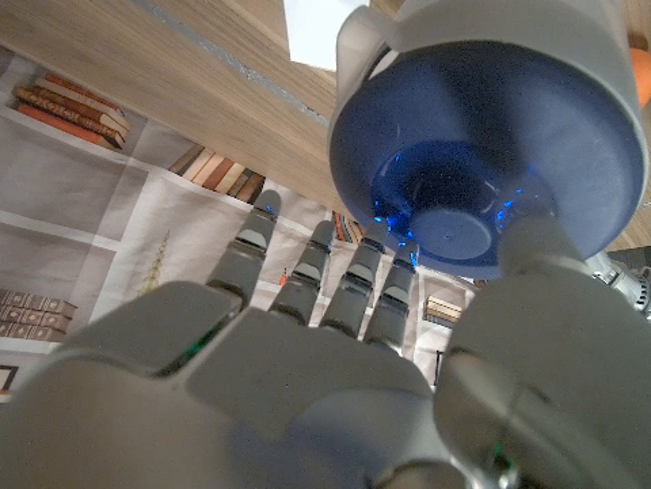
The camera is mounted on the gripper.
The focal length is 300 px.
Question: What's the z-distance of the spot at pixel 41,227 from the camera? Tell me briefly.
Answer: From the lens, the spot at pixel 41,227 is about 54.3 centimetres away.

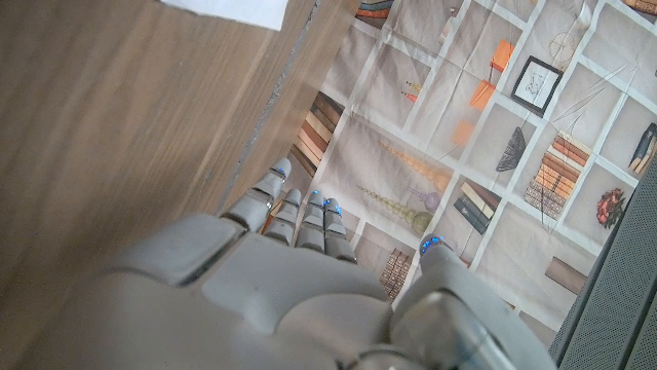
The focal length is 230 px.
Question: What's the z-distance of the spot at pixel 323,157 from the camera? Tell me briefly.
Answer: From the lens, the spot at pixel 323,157 is about 57.2 centimetres away.

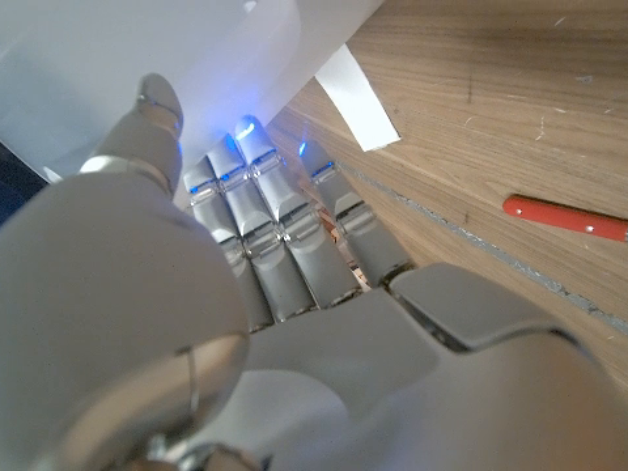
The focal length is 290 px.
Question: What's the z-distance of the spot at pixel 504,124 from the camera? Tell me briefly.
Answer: From the lens, the spot at pixel 504,124 is about 25.3 centimetres away.

